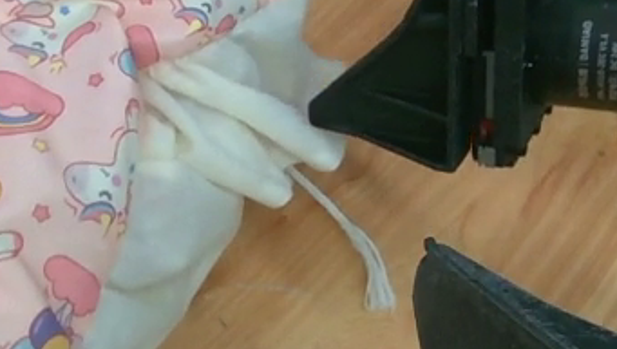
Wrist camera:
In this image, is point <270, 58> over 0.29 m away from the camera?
Yes.
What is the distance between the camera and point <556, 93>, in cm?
Approx. 30.5 cm.
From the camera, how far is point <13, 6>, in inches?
Approx. 12.2 in.
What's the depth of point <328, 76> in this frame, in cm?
Approx. 40.3 cm.
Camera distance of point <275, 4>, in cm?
Approx. 36.2 cm.
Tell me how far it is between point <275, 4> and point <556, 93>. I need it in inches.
Approx. 5.1 in.
